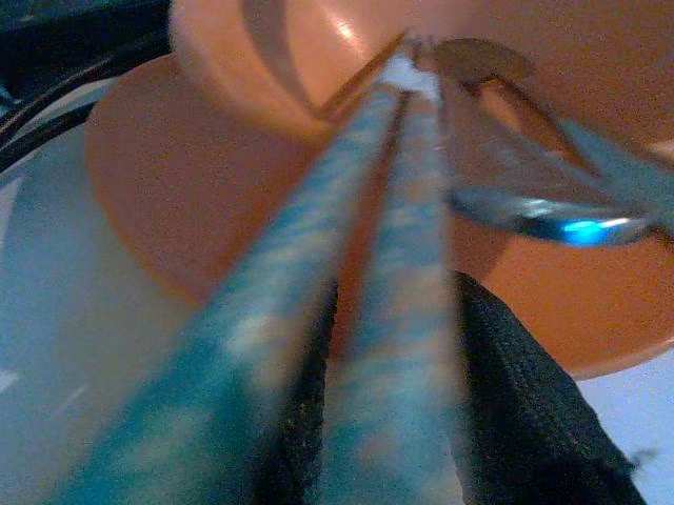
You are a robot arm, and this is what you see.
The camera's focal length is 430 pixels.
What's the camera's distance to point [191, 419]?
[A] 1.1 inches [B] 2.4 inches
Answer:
[B] 2.4 inches
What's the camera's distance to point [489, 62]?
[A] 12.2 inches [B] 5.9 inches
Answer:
[B] 5.9 inches
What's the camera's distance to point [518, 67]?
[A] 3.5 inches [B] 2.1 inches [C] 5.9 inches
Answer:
[C] 5.9 inches
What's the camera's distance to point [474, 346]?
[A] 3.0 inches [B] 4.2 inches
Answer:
[A] 3.0 inches
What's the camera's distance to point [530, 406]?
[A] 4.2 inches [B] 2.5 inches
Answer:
[B] 2.5 inches
